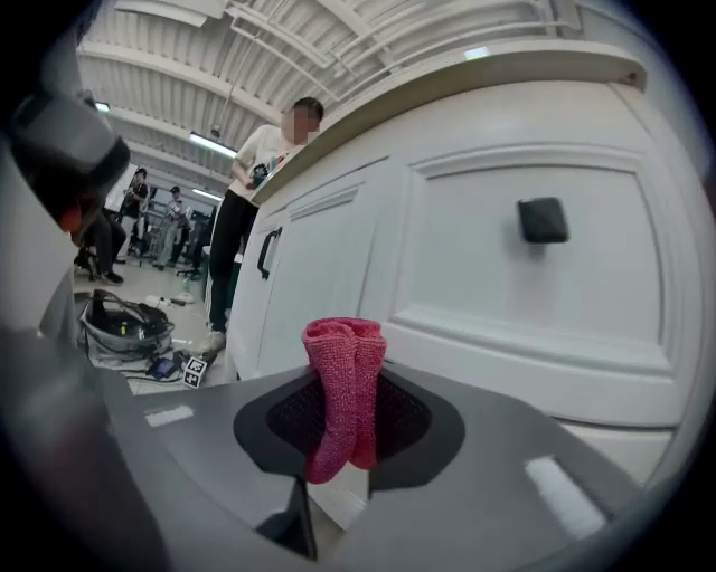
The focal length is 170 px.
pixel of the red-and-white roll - no red-and-white roll visible
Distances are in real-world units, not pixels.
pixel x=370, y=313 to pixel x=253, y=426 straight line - 12.7 cm
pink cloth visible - yes
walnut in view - no
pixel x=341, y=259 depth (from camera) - 20.3 cm
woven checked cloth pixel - not in the image
